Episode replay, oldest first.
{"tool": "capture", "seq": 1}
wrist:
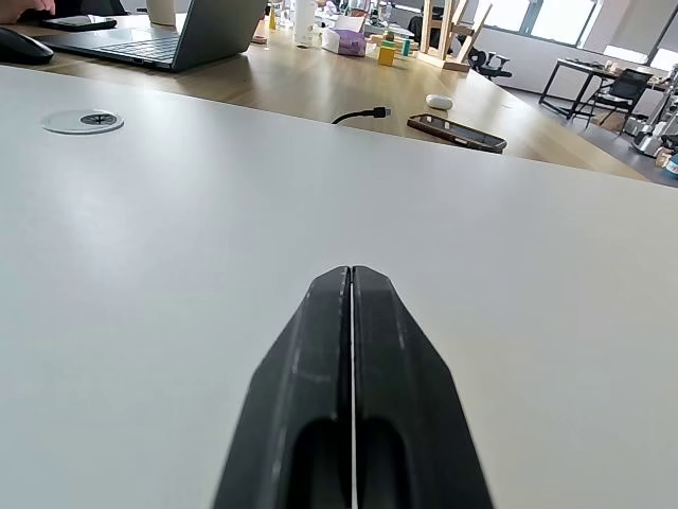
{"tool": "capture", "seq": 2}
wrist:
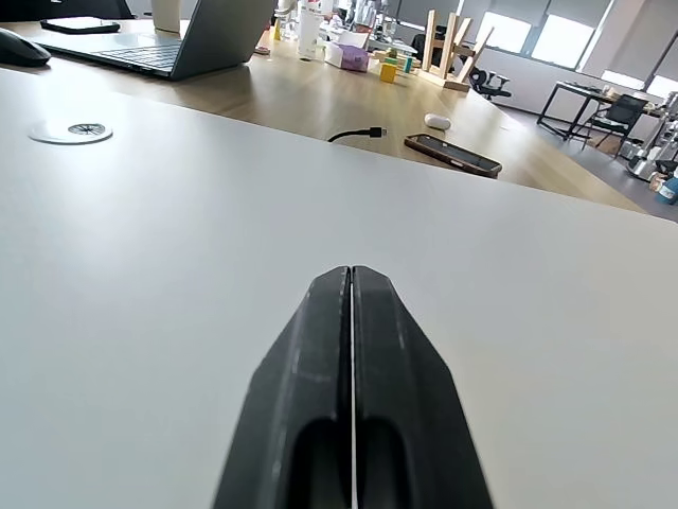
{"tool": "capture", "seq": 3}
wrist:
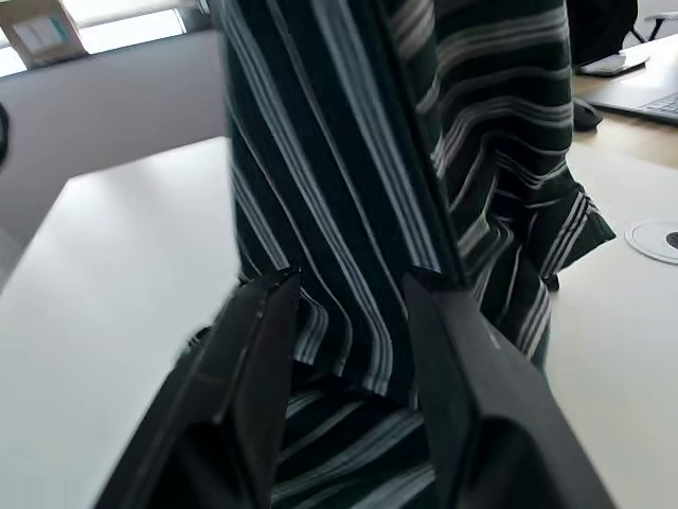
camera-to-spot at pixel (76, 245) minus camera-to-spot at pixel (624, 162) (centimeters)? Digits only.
10.4

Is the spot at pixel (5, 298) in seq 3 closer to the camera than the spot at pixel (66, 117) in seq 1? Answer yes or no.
no

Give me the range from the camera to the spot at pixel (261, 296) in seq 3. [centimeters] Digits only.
7.4

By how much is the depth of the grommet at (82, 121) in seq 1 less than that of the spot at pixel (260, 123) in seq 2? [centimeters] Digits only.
15.2

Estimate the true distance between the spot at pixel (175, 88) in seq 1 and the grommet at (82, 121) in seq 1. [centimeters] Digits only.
19.7

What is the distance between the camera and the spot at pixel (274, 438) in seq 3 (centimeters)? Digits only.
7.1

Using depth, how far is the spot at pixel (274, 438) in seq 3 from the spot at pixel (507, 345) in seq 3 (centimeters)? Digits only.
5.3

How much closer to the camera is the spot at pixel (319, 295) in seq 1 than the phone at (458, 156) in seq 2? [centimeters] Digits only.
44.9

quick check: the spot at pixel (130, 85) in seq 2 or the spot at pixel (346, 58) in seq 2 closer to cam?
spot at pixel (130, 85) in seq 2

